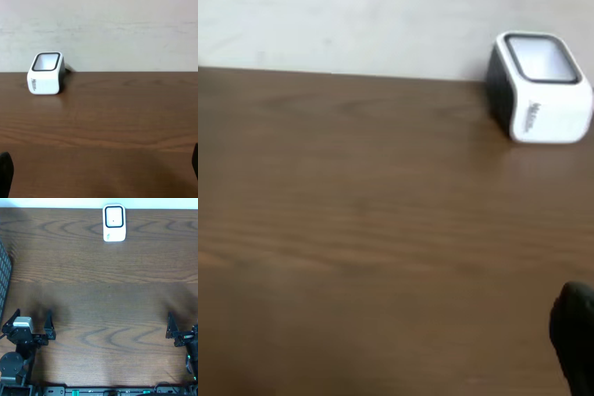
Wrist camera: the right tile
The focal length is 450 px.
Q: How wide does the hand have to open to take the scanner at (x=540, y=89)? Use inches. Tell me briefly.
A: Somewhere near 4.7 inches.
